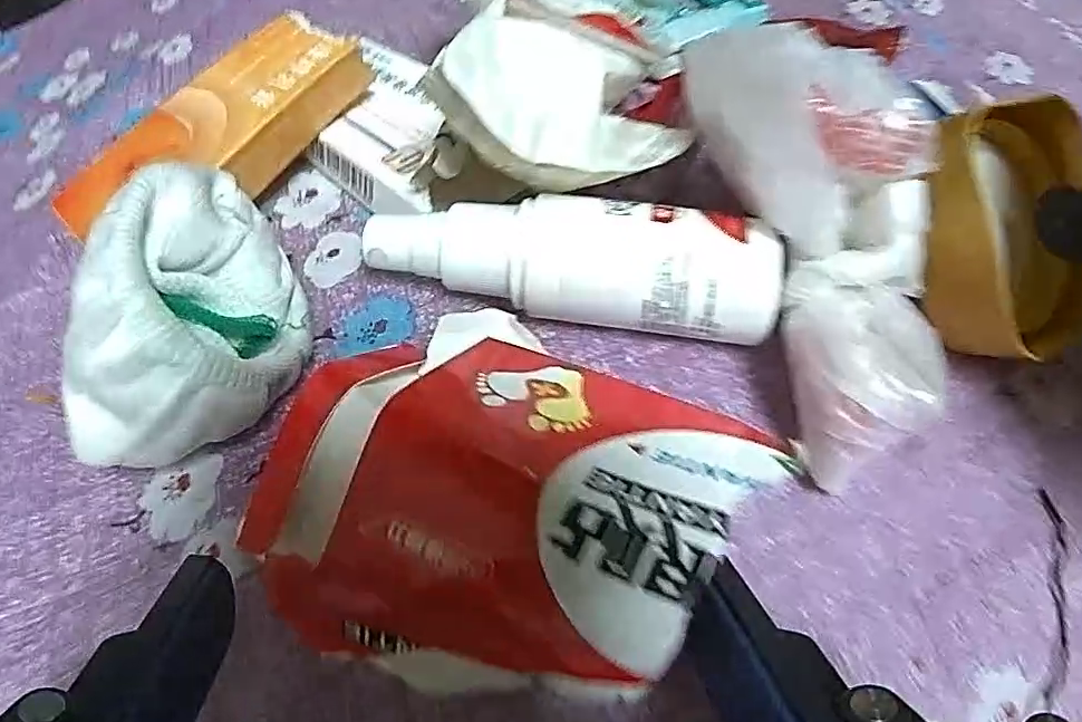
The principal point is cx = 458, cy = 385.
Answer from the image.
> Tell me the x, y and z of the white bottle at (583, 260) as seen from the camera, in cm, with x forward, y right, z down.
(14.9, 2.8, -2.7)
